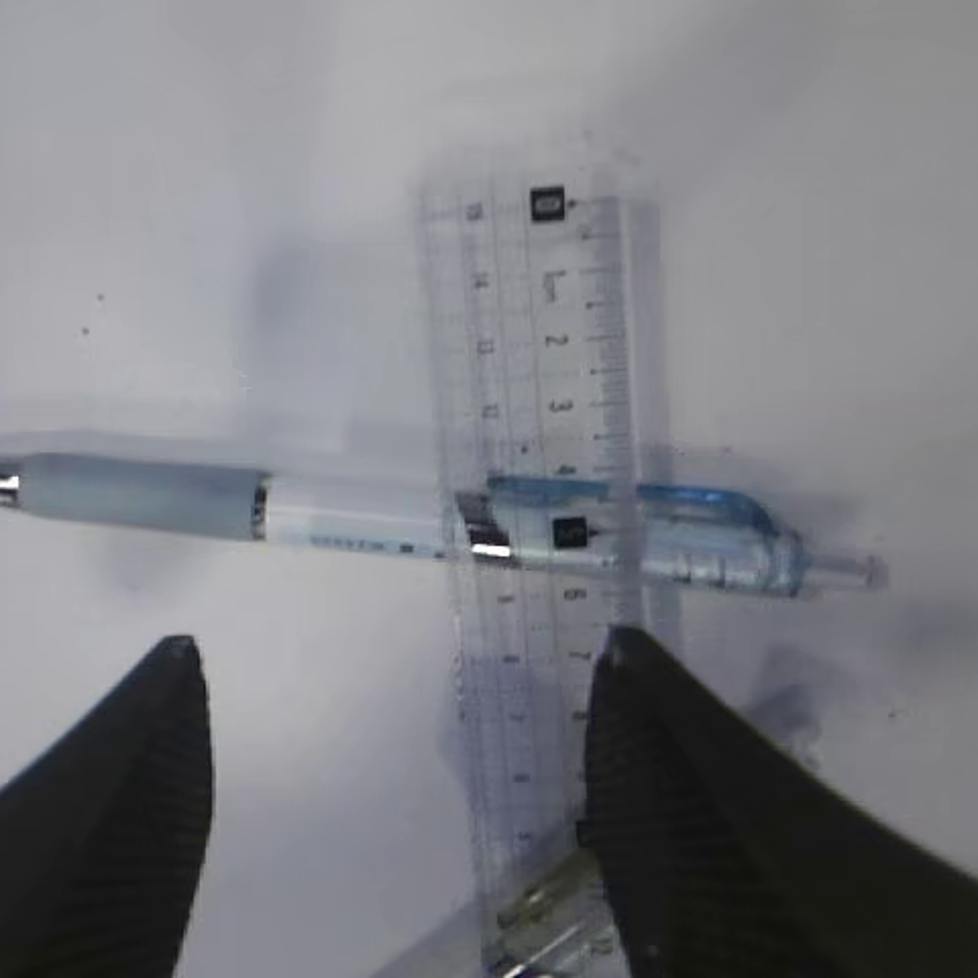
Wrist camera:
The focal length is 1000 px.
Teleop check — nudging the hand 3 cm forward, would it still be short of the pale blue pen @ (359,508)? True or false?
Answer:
true
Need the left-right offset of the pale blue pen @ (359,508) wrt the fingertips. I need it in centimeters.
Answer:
left by 0.5
